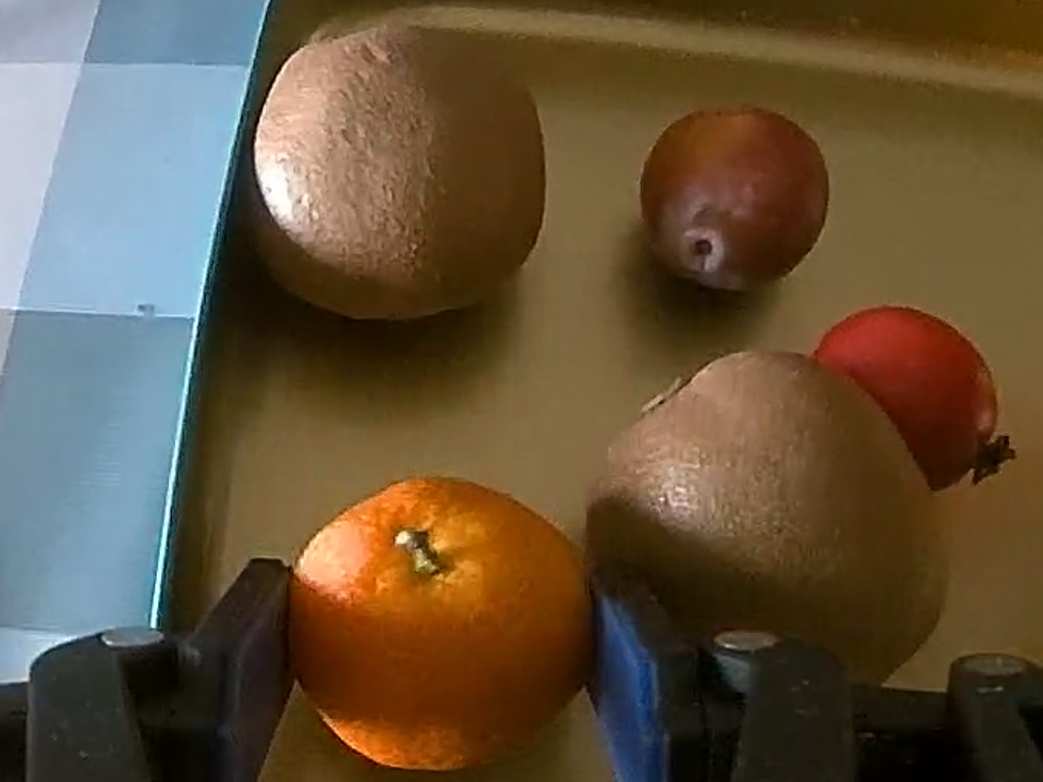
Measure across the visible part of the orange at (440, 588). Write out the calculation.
Real span ≈ 3.7 cm
Endpoints: (440, 478), (440, 768)
Apparent span = 768 - 478 = 290 px
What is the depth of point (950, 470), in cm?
18.2
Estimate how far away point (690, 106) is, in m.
0.248
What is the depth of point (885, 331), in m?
0.186
